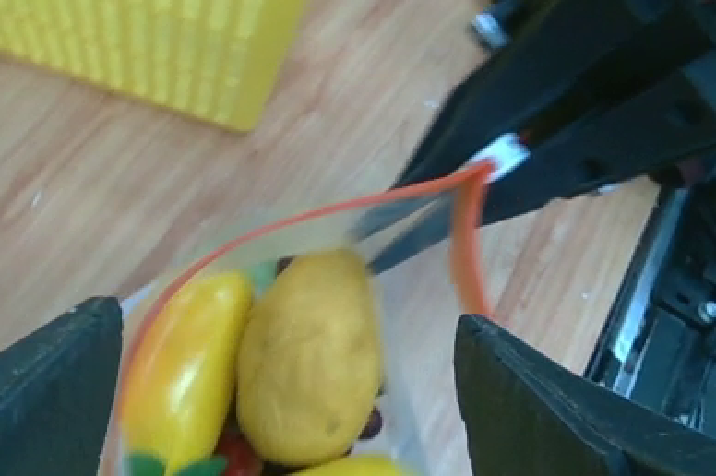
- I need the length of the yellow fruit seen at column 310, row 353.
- 8.0cm
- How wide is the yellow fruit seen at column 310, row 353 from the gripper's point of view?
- 5.5cm
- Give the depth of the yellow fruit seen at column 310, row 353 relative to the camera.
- 26.3cm
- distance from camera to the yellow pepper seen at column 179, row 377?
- 28.3cm
